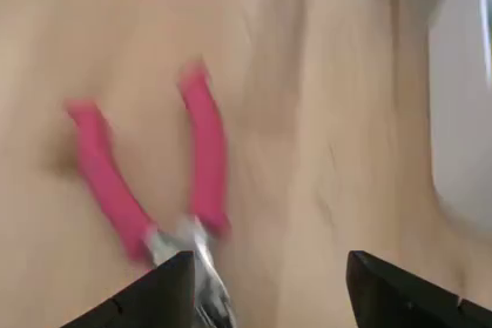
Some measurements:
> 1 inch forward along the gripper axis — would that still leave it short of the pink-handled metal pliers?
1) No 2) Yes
2
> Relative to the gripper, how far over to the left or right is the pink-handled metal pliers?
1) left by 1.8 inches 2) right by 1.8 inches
1
